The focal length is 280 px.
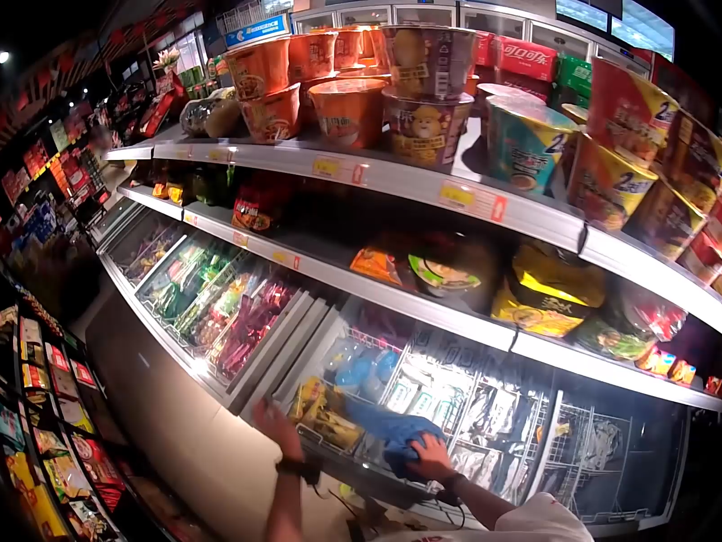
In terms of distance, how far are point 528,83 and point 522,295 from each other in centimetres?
71.2

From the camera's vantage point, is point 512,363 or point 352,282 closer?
point 352,282

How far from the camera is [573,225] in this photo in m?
0.303

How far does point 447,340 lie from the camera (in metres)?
1.101

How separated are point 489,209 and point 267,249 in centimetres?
58.2

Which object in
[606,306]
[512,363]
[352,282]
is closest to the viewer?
[606,306]

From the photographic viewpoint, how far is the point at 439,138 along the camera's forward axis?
0.345 metres

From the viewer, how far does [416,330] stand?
3.546 feet

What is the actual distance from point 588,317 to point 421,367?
68.3cm

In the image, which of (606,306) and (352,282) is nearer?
(606,306)

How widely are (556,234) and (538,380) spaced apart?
83.6 cm

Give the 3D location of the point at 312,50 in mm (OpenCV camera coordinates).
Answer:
(-102, -453, 434)

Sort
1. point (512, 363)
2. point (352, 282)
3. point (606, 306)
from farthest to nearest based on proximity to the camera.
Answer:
point (512, 363), point (352, 282), point (606, 306)

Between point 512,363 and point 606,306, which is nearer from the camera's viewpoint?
point 606,306

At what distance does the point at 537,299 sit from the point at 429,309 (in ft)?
0.774

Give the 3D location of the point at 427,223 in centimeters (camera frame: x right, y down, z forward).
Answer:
(17.3, -12.3, 70.7)

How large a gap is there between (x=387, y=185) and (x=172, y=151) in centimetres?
69.4

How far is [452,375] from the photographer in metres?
0.986

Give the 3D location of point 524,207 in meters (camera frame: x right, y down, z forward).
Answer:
(0.225, -0.087, 0.328)

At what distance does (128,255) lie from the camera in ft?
5.184

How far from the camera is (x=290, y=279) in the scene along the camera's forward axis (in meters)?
1.220

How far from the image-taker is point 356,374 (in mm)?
1050

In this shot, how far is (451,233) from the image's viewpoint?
67.3 cm
